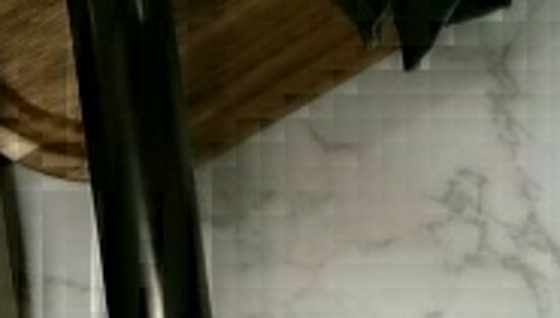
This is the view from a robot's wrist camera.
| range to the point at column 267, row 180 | 0.27 m |
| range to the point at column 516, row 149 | 0.26 m |
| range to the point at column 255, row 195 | 0.27 m |
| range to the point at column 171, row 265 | 0.19 m |
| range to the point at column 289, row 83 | 0.26 m |
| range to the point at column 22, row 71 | 0.26 m |
